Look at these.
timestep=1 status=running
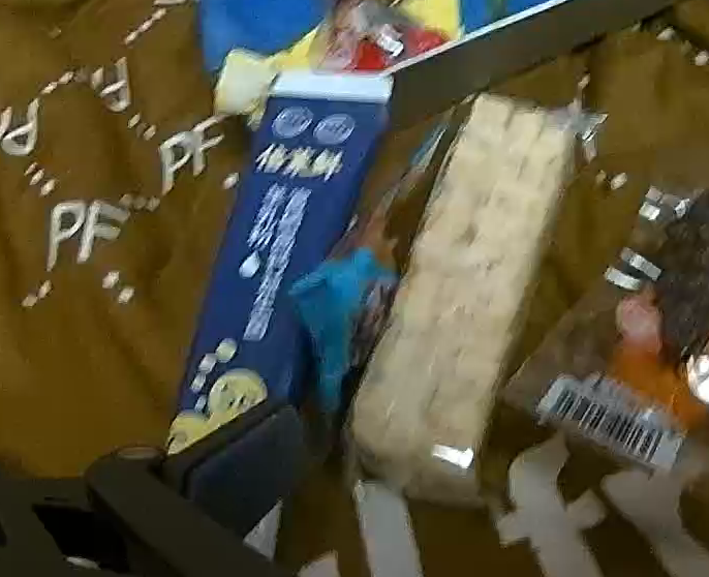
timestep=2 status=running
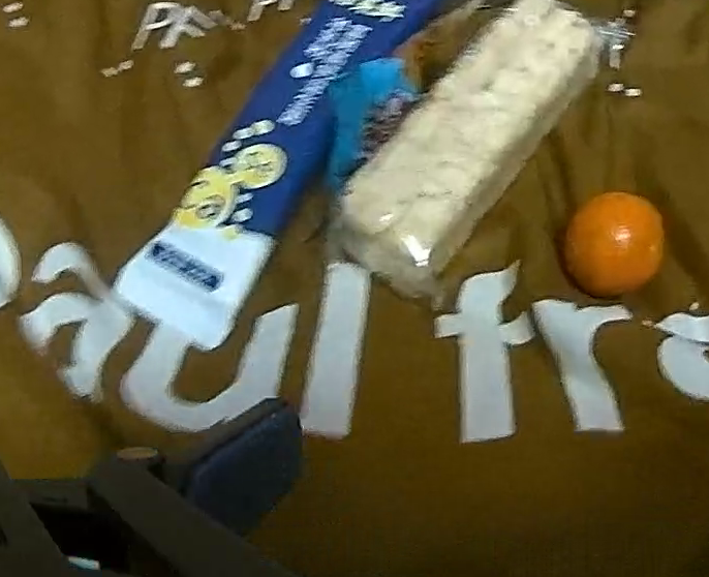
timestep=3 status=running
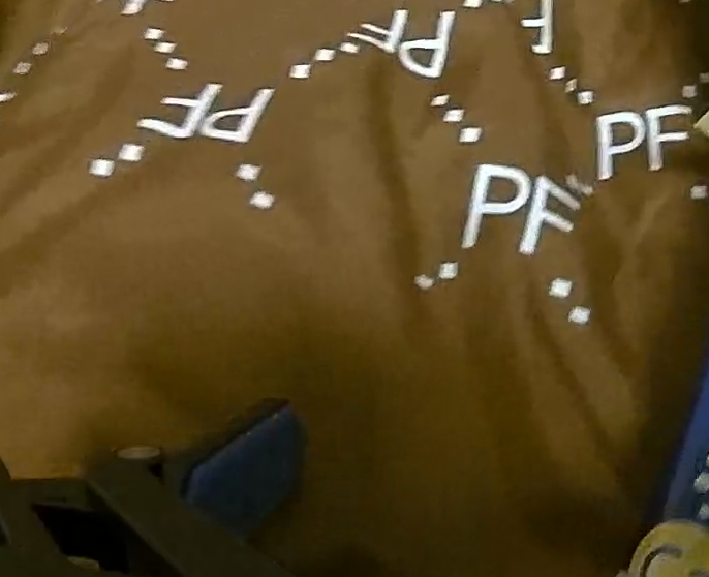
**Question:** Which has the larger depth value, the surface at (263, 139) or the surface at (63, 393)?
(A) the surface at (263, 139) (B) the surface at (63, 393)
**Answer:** (A) the surface at (263, 139)

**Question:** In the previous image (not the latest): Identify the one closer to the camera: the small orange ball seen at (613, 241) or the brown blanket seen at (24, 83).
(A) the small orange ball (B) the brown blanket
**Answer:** (A) the small orange ball

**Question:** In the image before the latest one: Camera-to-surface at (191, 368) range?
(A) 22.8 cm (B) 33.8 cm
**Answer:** (A) 22.8 cm

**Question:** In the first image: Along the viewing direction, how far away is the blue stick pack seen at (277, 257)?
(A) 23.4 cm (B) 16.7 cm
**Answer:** (A) 23.4 cm

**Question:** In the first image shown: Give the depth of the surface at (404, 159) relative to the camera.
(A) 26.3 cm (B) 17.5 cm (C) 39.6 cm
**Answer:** (A) 26.3 cm

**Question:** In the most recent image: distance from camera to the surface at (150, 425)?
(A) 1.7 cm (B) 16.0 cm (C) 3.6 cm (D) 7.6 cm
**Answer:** (B) 16.0 cm

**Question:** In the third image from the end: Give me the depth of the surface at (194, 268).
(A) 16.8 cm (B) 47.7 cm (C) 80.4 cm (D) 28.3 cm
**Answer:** (D) 28.3 cm

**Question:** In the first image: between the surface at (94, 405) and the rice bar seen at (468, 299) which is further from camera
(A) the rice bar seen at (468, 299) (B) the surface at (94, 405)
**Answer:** (B) the surface at (94, 405)

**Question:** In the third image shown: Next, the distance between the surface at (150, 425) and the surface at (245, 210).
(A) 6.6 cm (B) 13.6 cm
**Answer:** (A) 6.6 cm

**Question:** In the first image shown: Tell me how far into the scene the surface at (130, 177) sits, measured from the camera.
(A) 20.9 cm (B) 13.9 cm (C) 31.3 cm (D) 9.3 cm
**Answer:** (C) 31.3 cm

